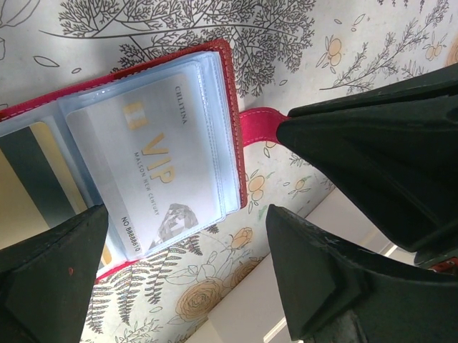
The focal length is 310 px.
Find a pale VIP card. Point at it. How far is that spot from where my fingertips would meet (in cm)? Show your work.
Where the fingertips would meet: at (188, 213), depth ≈ 14.9 cm
Pale VIP card: at (148, 124), depth ≈ 13.9 cm
Ahead = object depth - fingertip depth = 13.9 - 14.9 = -1.0 cm
Right of the fingertips ≈ -1.8 cm
Down from the fingertips ≈ -4.1 cm
Distance = √(ahead² + right² + down²) = √((-1.0)² + (-1.8)² + (-4.1)²) = 4.6 cm
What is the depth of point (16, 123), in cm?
11.8
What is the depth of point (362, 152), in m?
0.128
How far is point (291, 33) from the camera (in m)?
0.164
